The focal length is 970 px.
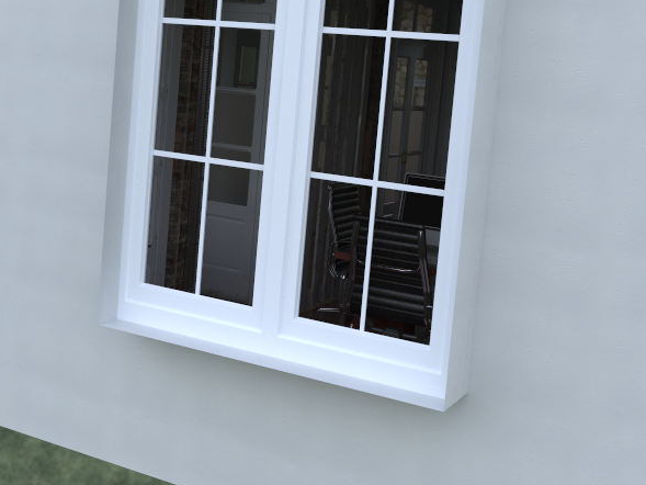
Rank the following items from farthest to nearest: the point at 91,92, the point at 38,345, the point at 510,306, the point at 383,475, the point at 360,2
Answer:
the point at 360,2 > the point at 38,345 > the point at 91,92 > the point at 383,475 > the point at 510,306

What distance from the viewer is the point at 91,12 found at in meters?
4.18

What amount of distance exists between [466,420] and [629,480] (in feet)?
1.89

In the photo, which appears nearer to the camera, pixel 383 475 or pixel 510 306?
pixel 510 306

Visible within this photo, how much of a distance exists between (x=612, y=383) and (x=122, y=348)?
6.82 ft

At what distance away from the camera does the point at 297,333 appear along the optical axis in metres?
3.76

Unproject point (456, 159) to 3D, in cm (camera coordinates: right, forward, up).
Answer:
(47, 340, 29)

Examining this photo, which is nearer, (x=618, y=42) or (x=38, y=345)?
(x=618, y=42)

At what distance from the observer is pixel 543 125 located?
11.1 feet

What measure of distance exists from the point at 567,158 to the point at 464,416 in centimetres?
101

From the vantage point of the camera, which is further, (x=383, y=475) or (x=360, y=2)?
(x=360, y=2)

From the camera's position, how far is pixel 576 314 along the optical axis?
3.41m

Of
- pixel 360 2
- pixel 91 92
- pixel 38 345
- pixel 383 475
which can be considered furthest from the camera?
pixel 360 2

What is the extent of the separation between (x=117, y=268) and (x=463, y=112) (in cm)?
162

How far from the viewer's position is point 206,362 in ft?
13.5

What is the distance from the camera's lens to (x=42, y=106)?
14.3 feet

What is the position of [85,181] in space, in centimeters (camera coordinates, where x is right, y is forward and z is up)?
(-106, 430, 27)

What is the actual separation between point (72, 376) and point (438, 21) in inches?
224

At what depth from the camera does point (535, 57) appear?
335 centimetres

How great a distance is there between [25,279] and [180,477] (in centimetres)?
117

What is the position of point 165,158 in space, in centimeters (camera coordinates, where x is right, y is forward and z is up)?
(-90, 551, 48)

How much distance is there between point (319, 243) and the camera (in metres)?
7.41

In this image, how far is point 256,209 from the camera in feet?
23.8
